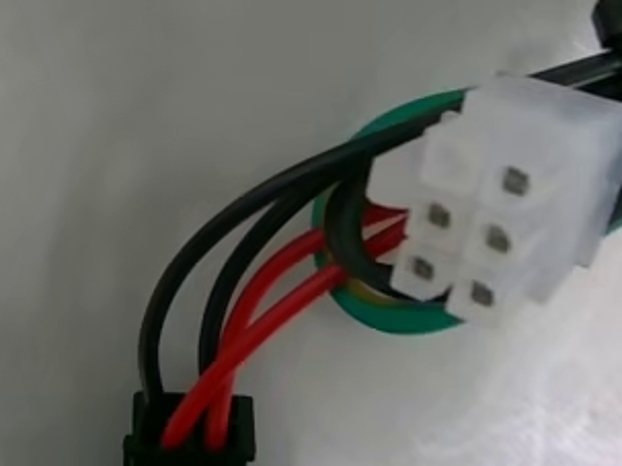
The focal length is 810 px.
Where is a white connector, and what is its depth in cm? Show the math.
Position in the image: (497, 202)
Endpoints: (478, 320), (546, 84)
Size in the image = sqrt((546 - 478)^2 + (320 - 84)^2) = 246 px
Actual size: about 2.1 cm
Distance = focal length * actual size / size in the image = 810 * 2.1 / 246 = 6.9 cm
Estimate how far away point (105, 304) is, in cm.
9.6
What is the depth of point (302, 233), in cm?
9.5
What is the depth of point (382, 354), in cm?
9.8
